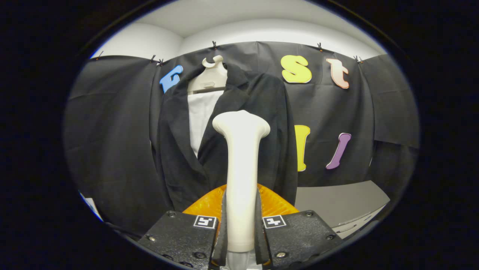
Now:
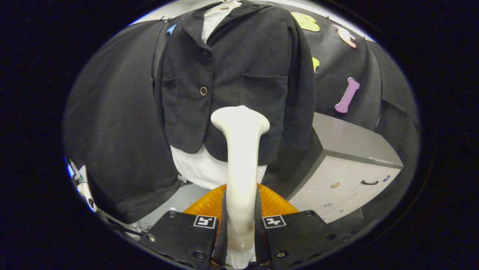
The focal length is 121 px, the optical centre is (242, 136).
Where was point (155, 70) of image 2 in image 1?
[153, 133]
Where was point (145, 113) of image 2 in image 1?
[147, 175]
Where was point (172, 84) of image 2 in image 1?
[176, 190]
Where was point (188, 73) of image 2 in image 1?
[188, 186]
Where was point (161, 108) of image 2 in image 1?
[169, 197]
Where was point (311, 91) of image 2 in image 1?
[293, 200]
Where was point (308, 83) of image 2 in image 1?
[291, 194]
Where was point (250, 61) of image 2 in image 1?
hidden
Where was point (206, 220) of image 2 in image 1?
on the gripper
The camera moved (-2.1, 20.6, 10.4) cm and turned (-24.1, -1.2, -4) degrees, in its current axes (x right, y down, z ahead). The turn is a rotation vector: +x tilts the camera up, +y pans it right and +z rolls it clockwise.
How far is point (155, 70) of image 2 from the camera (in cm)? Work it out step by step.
In image 1: (153, 133)
Lens distortion: too large to triangulate
Estimated depth ≈ 61.6 cm
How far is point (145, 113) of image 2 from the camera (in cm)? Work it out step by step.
In image 1: (147, 175)
Lens distortion: too large to triangulate
Estimated depth ≈ 71.7 cm
